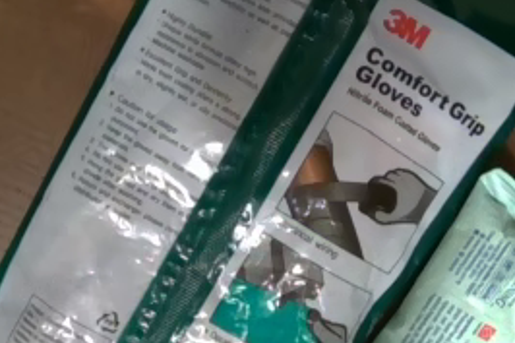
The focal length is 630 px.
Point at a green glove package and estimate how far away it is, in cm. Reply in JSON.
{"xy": [357, 14], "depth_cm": 21.1}
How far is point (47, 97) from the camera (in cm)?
23.5
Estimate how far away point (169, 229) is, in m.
0.223
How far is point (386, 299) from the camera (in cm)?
22.2
